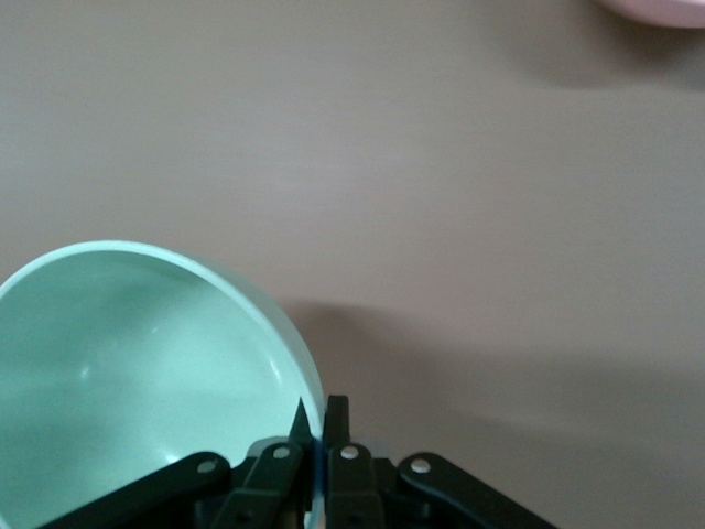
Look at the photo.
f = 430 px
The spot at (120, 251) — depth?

14.5 cm

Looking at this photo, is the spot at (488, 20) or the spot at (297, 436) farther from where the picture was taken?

The spot at (488, 20)

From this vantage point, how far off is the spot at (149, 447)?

18.0 cm

